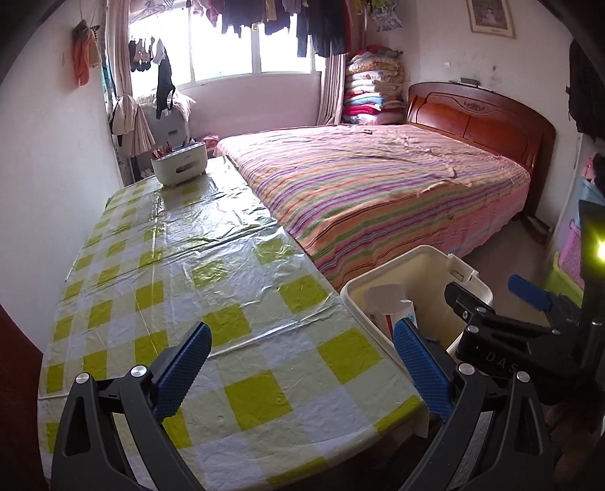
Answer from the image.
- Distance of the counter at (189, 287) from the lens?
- Looks like 340 millimeters.
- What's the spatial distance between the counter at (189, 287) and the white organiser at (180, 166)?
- ~573 millimeters
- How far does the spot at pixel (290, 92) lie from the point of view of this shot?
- Approximately 2459 millimeters.
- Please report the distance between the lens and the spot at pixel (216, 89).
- About 2064 millimeters from the camera.
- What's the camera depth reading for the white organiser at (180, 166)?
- I'd estimate 699 millimeters.
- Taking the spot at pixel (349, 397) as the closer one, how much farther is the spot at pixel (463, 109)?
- 1302 millimeters more distance.
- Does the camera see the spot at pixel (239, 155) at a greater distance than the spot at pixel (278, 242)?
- yes
